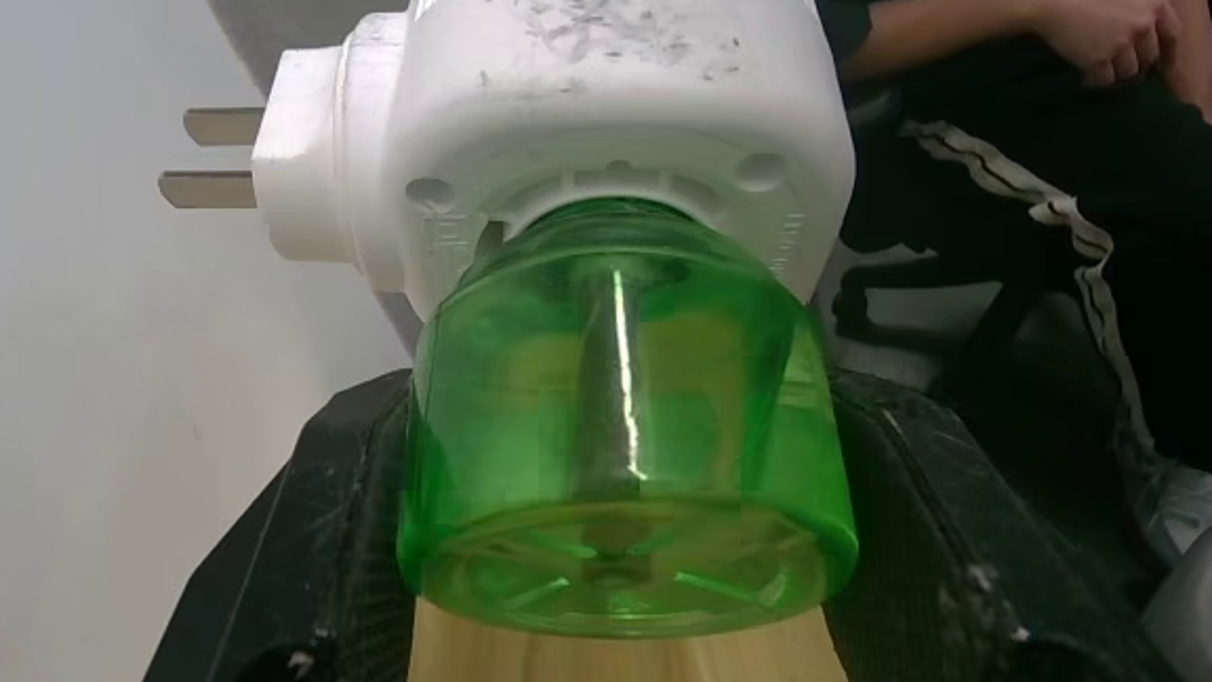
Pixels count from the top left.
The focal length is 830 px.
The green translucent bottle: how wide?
38 millimetres
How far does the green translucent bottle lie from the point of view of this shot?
64 millimetres
